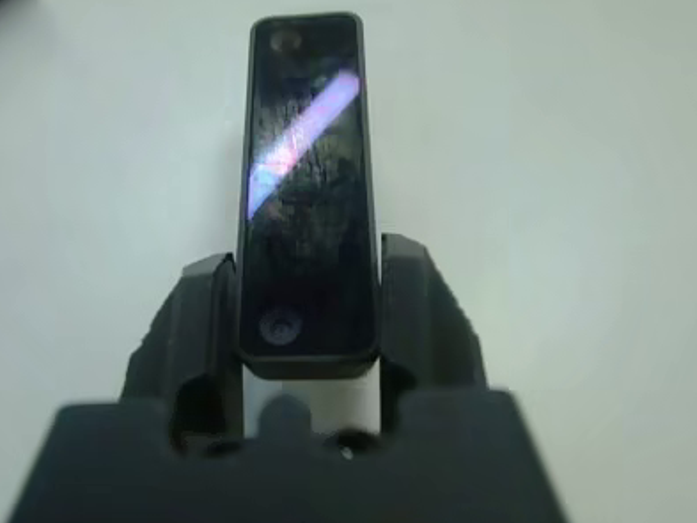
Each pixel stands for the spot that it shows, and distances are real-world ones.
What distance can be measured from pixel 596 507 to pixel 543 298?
49 millimetres

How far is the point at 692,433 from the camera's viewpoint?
0.126 meters

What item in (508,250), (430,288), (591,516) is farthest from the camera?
(508,250)

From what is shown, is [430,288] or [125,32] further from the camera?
[125,32]

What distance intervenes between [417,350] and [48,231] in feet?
0.359

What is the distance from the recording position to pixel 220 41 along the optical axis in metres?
0.173

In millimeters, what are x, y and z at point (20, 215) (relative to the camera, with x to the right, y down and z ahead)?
(-90, -13, 137)

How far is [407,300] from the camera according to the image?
89 mm

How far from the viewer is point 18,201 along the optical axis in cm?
13.9

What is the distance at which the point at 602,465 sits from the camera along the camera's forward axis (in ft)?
0.396

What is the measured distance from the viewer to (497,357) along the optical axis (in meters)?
0.131

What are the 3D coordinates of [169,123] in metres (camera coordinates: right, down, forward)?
(-0.054, -0.042, 0.156)

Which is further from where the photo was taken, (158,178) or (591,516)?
(158,178)

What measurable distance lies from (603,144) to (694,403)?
0.252 ft

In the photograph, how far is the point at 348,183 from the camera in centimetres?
10.6

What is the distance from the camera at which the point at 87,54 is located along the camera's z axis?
0.546 ft

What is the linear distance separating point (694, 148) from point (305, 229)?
13.2cm

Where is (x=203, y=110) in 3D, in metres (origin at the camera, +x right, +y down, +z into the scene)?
(-0.045, -0.046, 0.159)

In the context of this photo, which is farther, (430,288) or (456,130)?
(456,130)

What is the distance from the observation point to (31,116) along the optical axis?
0.502 ft

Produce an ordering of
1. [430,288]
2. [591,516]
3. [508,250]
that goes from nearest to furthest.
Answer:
[430,288] < [591,516] < [508,250]

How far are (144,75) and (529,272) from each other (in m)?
0.130

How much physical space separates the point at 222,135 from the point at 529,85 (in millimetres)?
98
